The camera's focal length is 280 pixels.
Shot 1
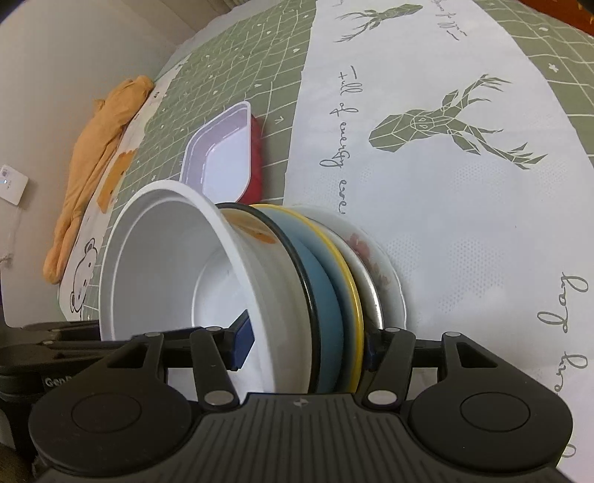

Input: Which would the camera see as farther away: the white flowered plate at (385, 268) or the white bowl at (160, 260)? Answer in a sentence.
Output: When the white flowered plate at (385, 268) and the white bowl at (160, 260) are compared by camera distance, the farther is the white flowered plate.
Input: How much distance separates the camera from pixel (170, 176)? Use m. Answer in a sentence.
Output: Judging by eye, pixel (170, 176) is 0.423 metres from the camera.
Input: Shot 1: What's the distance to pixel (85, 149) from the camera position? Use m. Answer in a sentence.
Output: The depth of pixel (85, 149) is 0.788 metres.
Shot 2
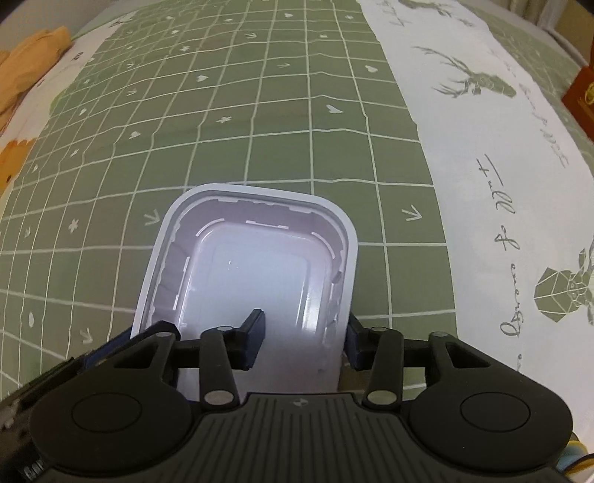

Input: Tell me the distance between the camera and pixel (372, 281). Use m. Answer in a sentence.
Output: Pixel (372, 281) appears at a camera distance of 0.172 metres.
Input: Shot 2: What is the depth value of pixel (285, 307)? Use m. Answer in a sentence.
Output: Looking through the camera, pixel (285, 307) is about 0.145 metres away.
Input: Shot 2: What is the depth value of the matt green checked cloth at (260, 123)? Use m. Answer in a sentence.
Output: Along the camera's viewing axis, the matt green checked cloth at (260, 123) is 0.222 metres out.
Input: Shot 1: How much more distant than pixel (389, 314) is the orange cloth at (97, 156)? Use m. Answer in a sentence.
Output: The camera's distance to the orange cloth at (97, 156) is greater than its distance to pixel (389, 314) by 0.618 metres.
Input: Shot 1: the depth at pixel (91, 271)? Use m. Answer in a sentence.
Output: From where the picture was taken, pixel (91, 271) is about 0.520 metres away.
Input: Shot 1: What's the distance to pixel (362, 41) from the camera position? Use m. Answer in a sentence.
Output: The distance between the camera and pixel (362, 41) comes out to 0.307 metres.
